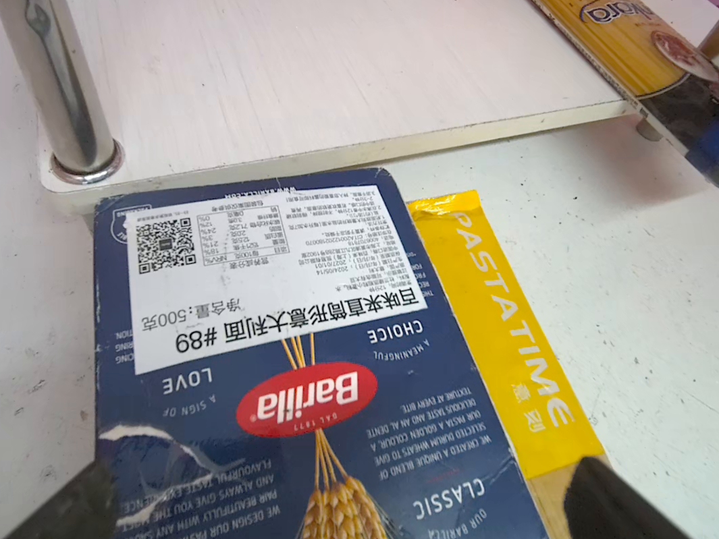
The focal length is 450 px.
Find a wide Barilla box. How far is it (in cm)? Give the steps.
Position in the image: (306, 451)
Edges: (96, 410), (492, 406)
Size in pixels = √((492 - 96)² + (410 - 406)²) = 396 px
Physical size ≈ 14.0 cm
Distance from the camera = focal length × physical size / size in pixels = 450 × 14.0 / 396 = 15.9 cm
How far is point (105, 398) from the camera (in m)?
0.150
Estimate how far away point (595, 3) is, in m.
0.351
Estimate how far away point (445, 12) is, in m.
0.355
